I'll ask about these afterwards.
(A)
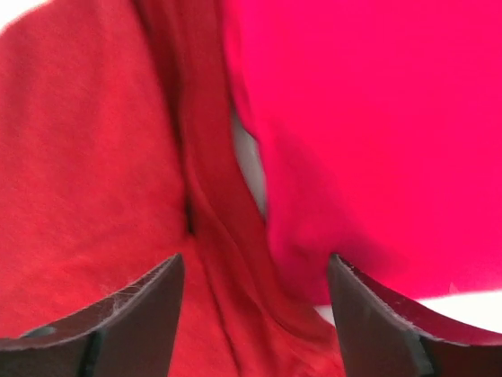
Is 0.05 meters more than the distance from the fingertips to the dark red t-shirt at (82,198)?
No.

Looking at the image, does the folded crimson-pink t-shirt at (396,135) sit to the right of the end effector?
Yes.

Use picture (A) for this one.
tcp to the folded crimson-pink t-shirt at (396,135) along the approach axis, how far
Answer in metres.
0.042 meters.

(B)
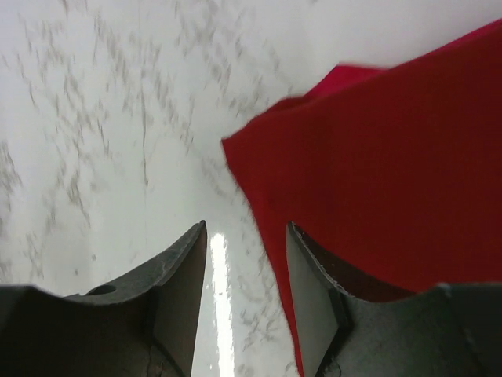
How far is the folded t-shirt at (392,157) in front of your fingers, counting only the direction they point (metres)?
0.063 meters.

